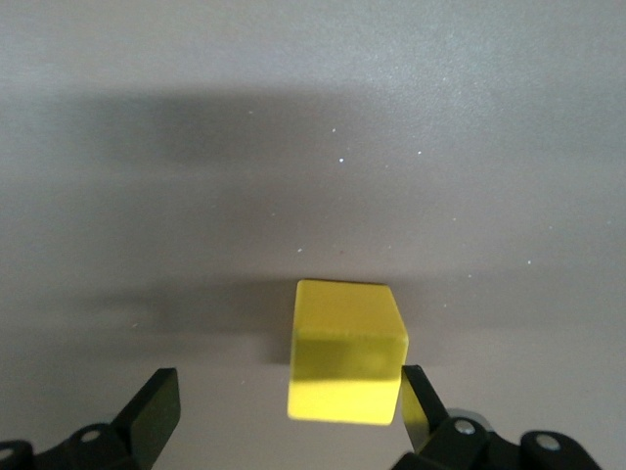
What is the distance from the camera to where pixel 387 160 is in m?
0.176

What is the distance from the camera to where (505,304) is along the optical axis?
20.2cm

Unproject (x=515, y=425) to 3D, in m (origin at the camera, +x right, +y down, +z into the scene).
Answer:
(0.123, 0.116, 0.230)

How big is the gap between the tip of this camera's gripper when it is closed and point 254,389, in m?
0.070

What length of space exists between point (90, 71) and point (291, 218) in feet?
0.360

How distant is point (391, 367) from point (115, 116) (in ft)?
0.536

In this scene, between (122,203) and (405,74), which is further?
(122,203)

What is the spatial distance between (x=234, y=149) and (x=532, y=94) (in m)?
0.136

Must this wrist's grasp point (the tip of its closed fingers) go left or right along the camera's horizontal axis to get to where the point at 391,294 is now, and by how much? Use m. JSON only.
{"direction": "right", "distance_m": 0.051}

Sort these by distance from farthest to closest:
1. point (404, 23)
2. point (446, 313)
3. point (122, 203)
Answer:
point (446, 313) → point (122, 203) → point (404, 23)

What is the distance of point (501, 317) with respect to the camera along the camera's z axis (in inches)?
8.05

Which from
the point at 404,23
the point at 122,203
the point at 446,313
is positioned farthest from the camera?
the point at 446,313

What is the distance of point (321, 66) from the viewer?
16.3cm

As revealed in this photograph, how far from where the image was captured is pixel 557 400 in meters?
0.224

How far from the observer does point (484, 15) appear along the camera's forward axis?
6.12 inches

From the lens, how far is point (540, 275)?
0.196 meters

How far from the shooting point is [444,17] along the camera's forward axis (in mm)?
156

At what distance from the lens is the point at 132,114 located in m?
0.170

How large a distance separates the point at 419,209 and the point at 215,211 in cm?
9.9

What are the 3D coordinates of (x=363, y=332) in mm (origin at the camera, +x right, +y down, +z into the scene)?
(19, 39, 153)

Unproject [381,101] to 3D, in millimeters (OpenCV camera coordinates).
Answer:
(29, -60, 167)

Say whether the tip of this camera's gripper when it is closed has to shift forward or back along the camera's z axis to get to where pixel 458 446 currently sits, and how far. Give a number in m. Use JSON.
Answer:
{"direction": "back", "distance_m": 0.067}

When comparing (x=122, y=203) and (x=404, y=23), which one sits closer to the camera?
(x=404, y=23)

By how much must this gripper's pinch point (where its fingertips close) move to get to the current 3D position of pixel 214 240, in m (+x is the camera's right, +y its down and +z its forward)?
(-0.040, -0.058, 0.026)

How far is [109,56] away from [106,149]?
4.0 cm

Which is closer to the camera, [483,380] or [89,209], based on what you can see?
[89,209]

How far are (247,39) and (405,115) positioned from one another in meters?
0.075
